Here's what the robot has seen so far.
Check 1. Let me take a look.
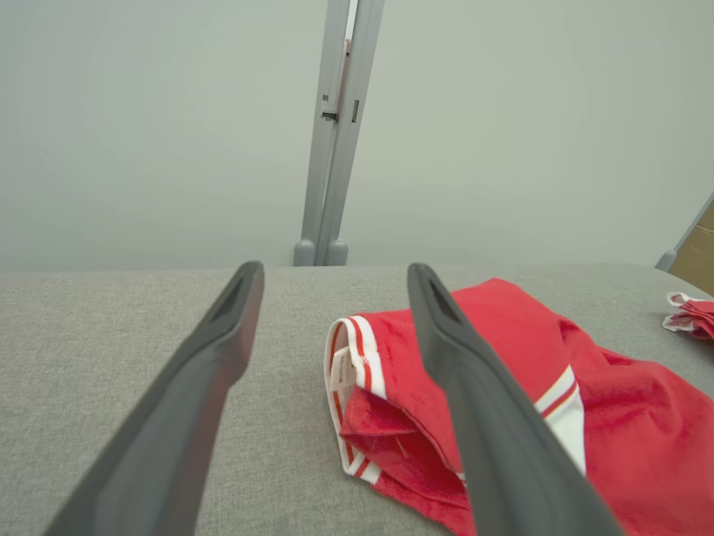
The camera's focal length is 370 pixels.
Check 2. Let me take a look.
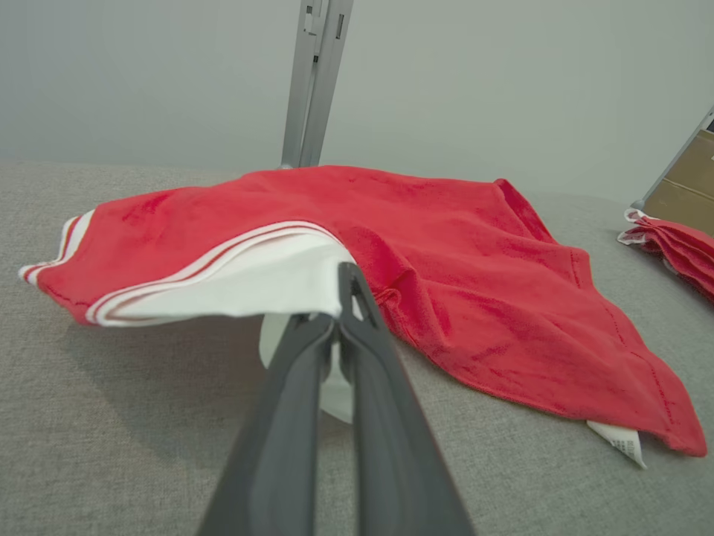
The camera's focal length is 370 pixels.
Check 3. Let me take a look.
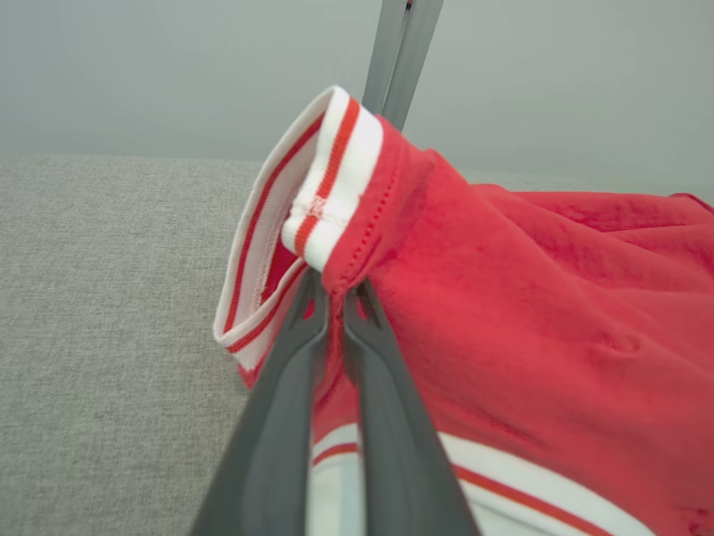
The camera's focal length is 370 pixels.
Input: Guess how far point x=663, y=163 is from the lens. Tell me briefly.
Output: The camera is 72.2cm from point x=663, y=163.
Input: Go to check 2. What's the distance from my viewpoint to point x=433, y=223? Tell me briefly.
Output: Its depth is about 33.9cm.
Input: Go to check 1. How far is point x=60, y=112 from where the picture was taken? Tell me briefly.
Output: 45.7cm or so.
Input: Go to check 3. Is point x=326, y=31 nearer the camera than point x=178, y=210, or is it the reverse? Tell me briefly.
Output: point x=178, y=210
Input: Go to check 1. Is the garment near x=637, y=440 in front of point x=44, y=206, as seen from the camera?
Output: yes
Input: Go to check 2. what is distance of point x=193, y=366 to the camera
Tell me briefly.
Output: 18.3cm or so.
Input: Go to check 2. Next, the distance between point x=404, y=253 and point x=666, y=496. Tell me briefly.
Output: The distance is about 20.5cm.
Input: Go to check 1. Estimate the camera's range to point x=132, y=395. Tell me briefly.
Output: Roughly 22.1cm from the viewpoint.
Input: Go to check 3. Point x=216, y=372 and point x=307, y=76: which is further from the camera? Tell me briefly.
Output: Point x=307, y=76 is farther.
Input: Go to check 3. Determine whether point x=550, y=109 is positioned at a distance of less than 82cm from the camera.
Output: yes
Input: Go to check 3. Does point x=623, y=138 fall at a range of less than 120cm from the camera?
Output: yes
